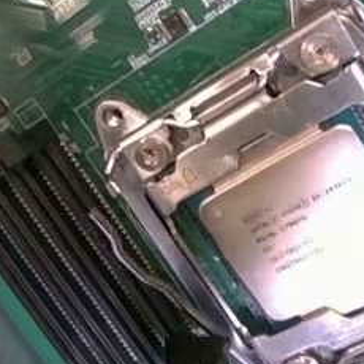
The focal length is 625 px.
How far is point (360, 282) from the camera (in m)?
0.15
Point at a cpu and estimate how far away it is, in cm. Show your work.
Pixel: (314, 225)
Edges: (273, 164), (358, 305)
Size in pixels = √((358 - 273)² + (305 - 164)²) = 165 px
Actual size ≈ 4.2 cm
Depth = focal length · actual size / size in pixels = 625 · 4.2 / 165 = 15.9 cm
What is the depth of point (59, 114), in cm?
16.3
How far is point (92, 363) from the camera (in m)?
0.18
